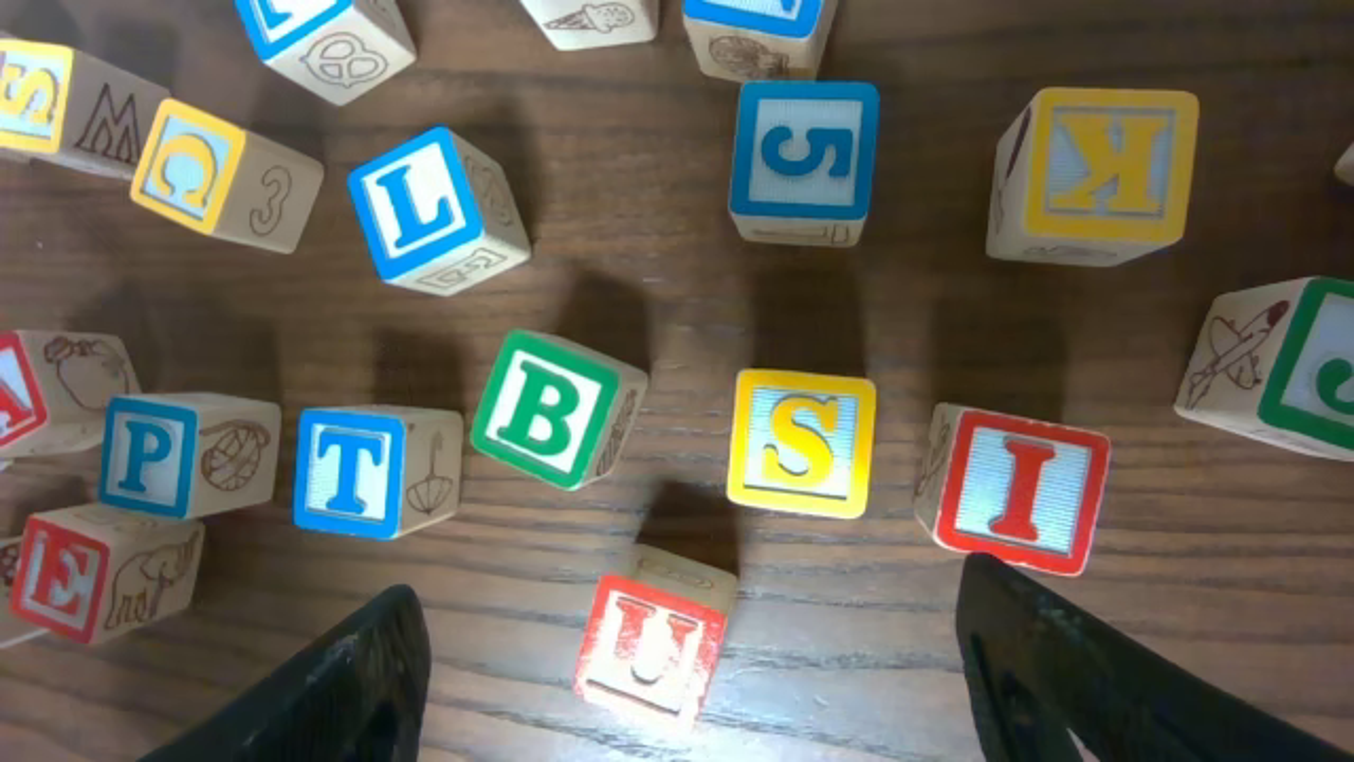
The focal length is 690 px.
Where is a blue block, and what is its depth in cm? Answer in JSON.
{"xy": [350, 441], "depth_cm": 17.0}
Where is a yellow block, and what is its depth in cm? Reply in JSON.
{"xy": [800, 447], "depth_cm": 14.9}
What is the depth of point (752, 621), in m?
0.180
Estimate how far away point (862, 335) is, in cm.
17.5
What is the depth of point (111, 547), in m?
0.185
